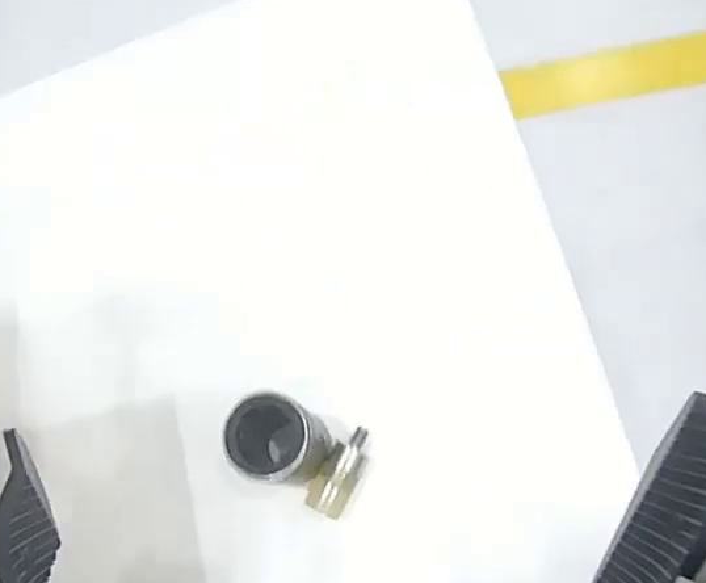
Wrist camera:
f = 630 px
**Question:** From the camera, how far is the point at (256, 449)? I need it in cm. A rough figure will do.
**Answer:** Around 34 centimeters.

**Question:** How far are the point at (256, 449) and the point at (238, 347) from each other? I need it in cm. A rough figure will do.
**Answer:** 11 centimeters or so.

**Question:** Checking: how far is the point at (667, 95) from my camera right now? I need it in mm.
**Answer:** It's 1158 millimeters away.

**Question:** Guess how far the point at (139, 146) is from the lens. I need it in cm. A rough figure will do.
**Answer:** I'd estimate 51 centimeters.

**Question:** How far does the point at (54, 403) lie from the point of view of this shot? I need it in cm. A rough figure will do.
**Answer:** Somewhere near 45 centimeters.

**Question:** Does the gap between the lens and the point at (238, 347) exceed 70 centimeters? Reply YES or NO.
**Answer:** NO

